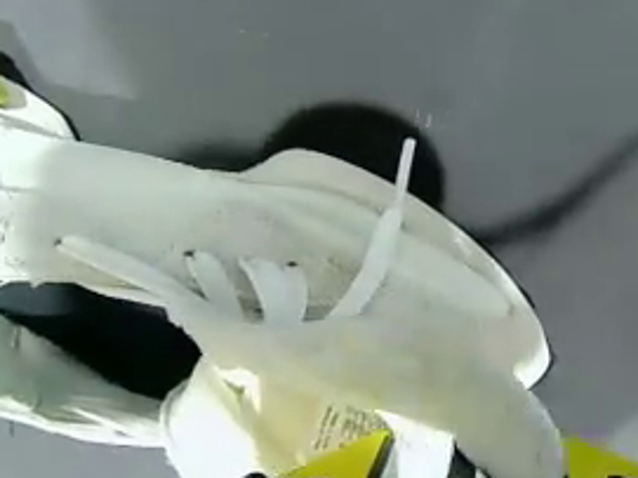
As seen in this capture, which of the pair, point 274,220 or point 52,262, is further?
point 52,262

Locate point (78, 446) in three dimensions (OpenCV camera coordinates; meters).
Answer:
(-0.131, 0.100, 0.221)

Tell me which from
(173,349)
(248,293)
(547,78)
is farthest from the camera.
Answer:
(173,349)

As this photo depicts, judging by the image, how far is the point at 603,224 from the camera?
184 mm

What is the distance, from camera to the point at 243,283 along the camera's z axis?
6.09 inches

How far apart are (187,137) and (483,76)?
117mm

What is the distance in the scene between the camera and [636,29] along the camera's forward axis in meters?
0.166

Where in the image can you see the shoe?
(293,281)

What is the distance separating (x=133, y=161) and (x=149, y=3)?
0.064 metres

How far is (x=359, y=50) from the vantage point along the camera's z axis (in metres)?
0.179

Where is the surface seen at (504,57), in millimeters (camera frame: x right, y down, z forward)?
(68, -71, 175)

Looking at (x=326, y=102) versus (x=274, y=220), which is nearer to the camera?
(x=274, y=220)

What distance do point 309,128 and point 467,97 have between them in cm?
6.1

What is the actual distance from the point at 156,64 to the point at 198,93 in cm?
2.3

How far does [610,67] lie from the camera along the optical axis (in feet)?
0.561

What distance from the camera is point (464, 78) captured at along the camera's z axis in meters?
0.178

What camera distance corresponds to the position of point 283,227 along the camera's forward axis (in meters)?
0.161

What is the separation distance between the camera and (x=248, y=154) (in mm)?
189
